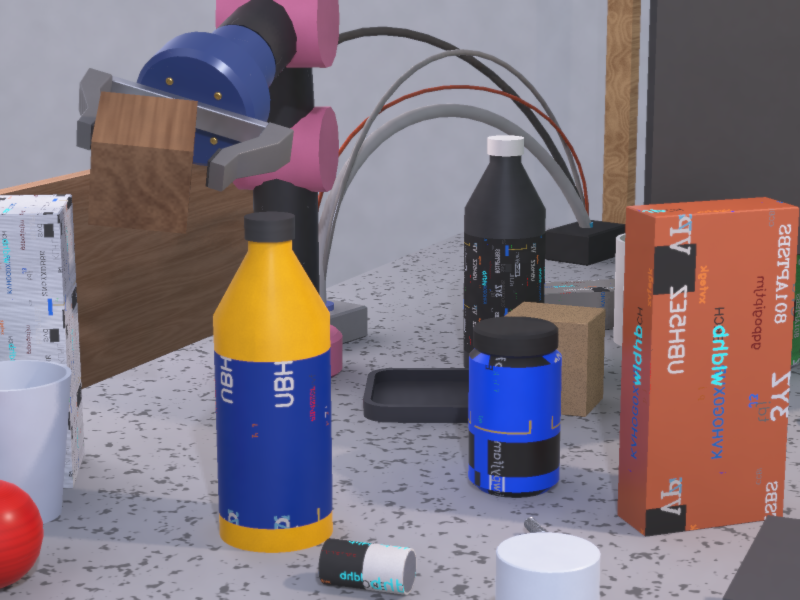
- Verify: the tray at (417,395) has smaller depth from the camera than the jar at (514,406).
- No.
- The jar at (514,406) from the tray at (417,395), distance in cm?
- Just about 25 cm.
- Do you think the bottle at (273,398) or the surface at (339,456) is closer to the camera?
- Should be the bottle at (273,398).
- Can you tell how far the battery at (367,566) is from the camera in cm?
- 91 cm or so.
